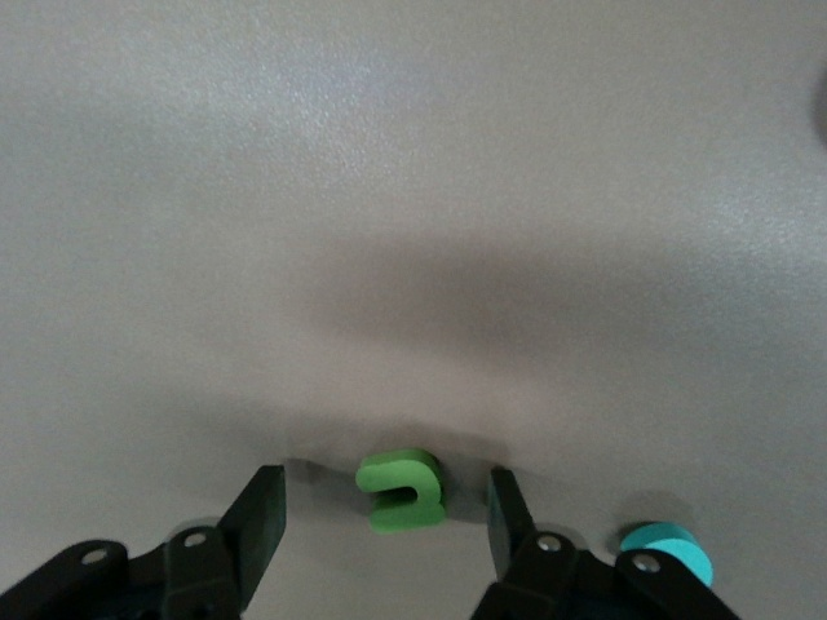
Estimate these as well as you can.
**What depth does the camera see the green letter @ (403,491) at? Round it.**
0.16 metres.

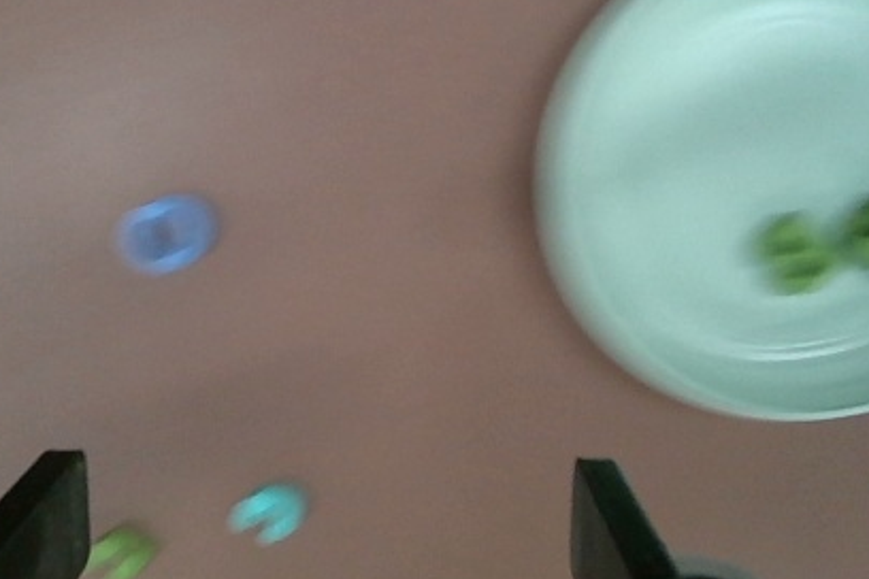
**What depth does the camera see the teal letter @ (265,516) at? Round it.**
0.36 metres.

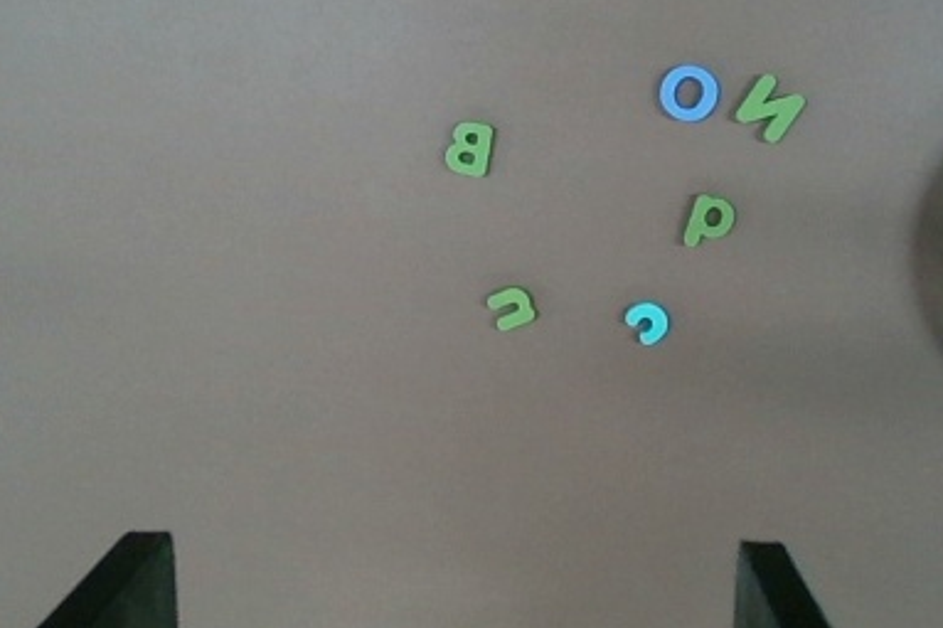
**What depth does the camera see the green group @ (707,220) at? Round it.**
0.57 metres.

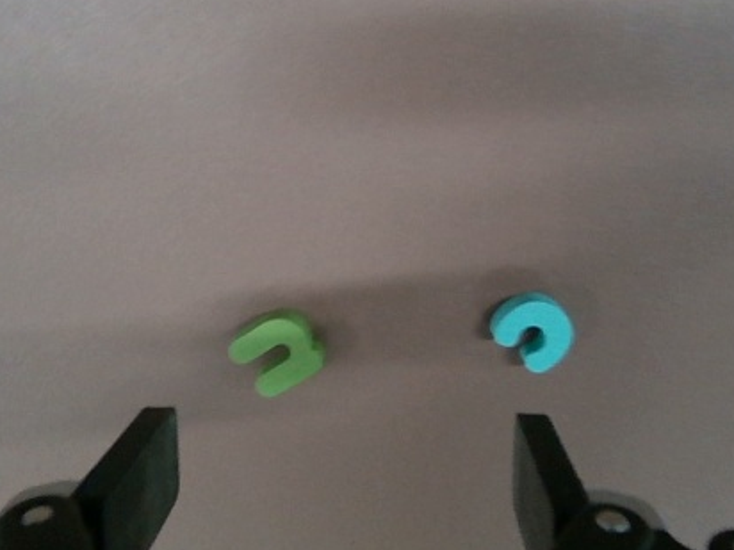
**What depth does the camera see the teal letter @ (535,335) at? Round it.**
0.23 metres.

